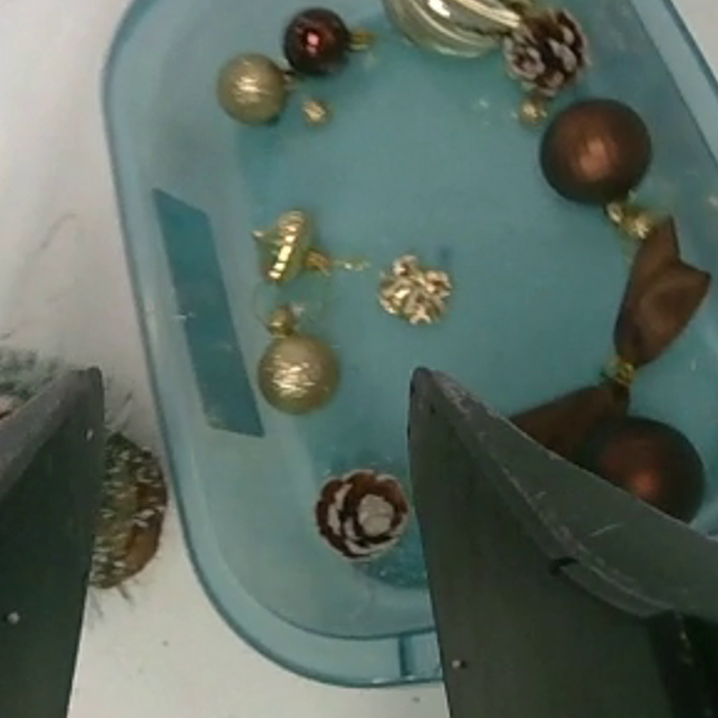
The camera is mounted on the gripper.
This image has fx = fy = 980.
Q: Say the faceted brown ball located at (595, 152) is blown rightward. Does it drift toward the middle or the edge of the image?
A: the edge
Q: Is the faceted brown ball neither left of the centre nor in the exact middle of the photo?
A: yes
